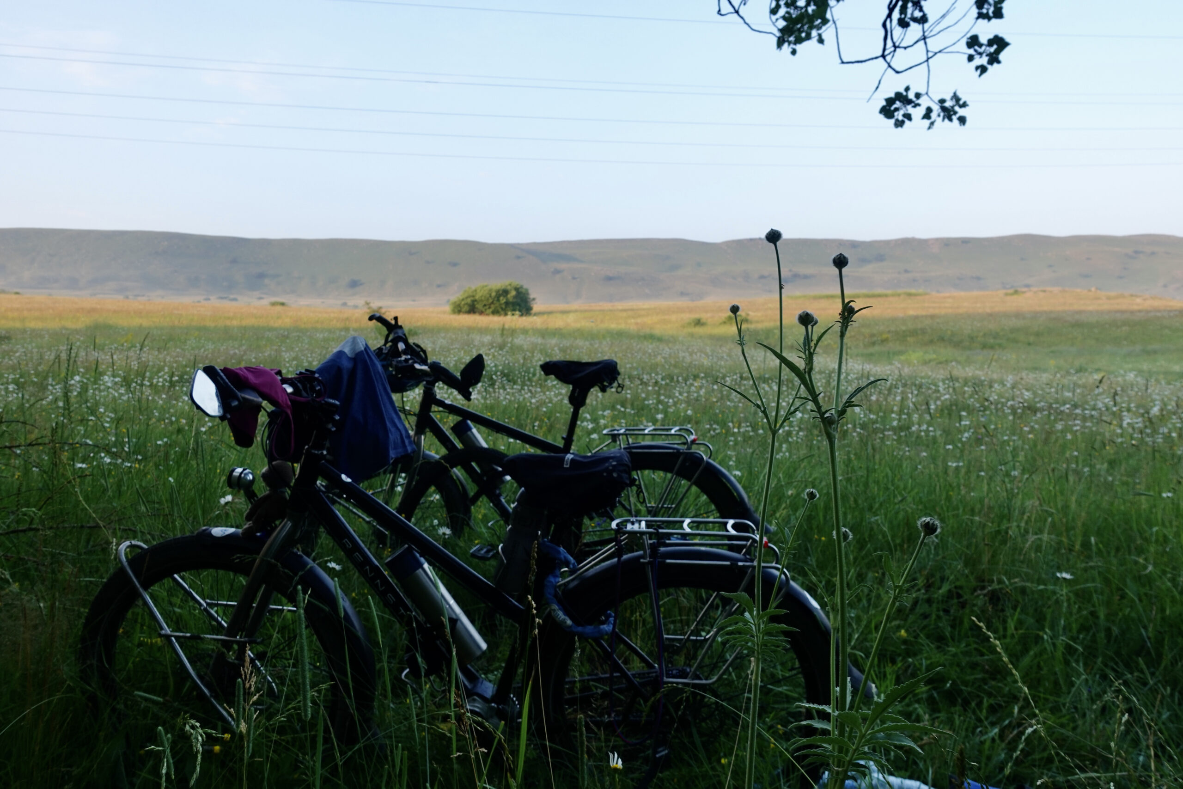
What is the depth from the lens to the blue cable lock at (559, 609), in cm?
230.5
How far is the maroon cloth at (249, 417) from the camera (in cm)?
192.0
